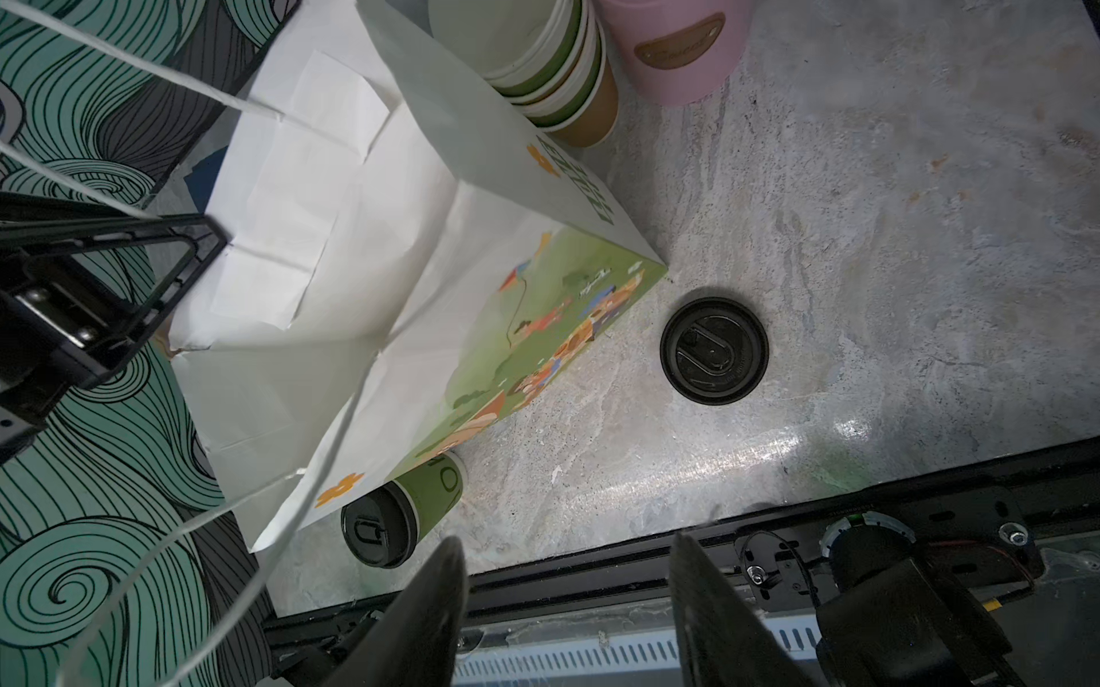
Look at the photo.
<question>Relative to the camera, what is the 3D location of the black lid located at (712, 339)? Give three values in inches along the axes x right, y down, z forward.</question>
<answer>[4.9, 0.1, 12.9]</answer>
